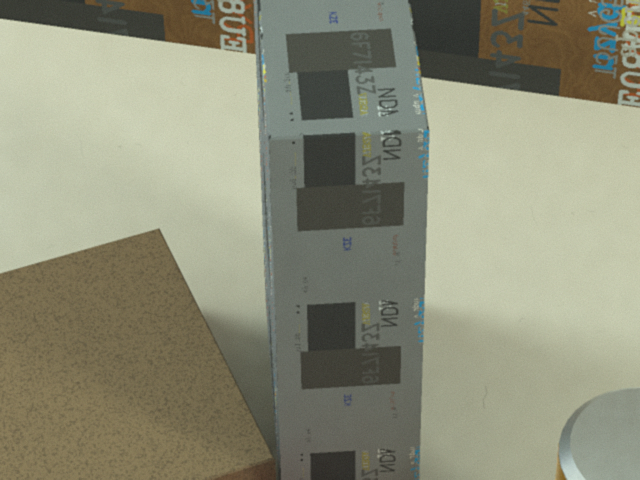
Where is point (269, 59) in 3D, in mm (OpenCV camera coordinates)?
(-18, -66, 847)

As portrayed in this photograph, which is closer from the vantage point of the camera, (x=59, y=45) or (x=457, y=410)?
(x=457, y=410)

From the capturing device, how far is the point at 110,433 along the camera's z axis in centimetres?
96.8

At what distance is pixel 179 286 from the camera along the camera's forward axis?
1.028 metres

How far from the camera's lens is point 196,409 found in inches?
38.46

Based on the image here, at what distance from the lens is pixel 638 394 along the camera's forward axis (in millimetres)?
881

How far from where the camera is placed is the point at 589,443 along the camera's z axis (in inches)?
34.04

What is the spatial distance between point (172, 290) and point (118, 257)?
33 mm

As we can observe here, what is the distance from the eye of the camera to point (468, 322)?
1077mm

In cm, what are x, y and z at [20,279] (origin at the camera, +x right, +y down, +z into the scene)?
(-13.3, 1.8, 103.2)

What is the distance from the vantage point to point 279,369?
902mm

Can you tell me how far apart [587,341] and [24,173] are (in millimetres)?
293

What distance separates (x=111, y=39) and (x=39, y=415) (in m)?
0.306

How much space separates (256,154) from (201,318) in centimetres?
16.6

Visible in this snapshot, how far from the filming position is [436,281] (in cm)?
109.6

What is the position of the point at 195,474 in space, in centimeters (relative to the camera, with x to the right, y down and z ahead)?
(-5.1, 9.6, 95.2)

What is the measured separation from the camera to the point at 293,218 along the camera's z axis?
84.5cm

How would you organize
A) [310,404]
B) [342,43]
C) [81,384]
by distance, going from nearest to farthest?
1. [342,43]
2. [310,404]
3. [81,384]

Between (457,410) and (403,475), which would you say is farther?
(457,410)

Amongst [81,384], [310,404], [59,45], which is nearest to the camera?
[310,404]

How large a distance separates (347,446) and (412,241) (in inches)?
4.62

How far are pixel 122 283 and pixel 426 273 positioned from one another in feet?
0.508
